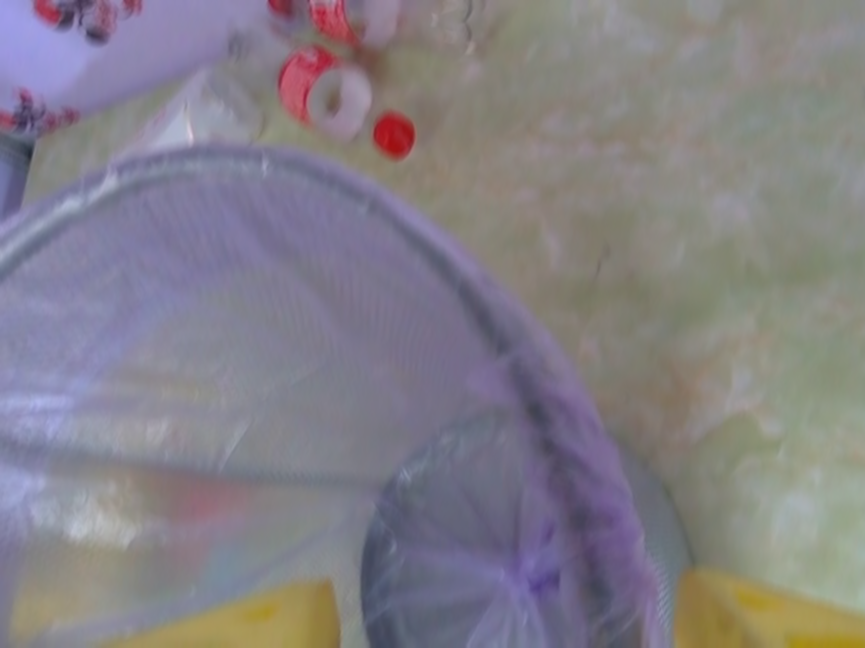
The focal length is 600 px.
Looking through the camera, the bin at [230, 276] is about 208 mm away.
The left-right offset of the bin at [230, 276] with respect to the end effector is 94 mm left.
